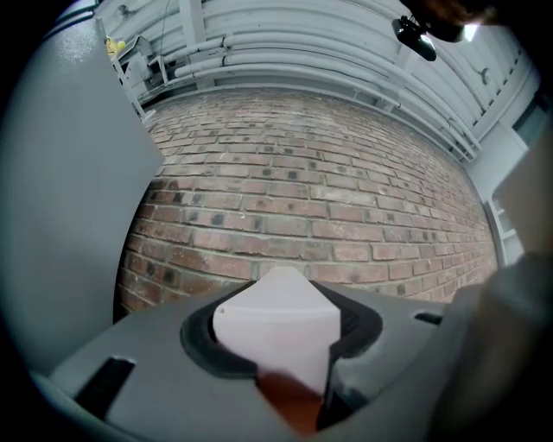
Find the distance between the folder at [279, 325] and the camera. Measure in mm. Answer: 54 mm, roughly.
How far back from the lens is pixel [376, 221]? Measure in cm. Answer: About 35.8 cm.
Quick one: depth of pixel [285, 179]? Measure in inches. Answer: Close to 15.8 in.
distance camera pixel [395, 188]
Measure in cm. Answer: I'd estimate 42.3 cm.
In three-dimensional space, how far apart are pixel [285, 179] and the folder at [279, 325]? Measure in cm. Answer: About 39.0 cm apart.
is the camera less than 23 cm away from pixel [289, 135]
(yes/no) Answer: no
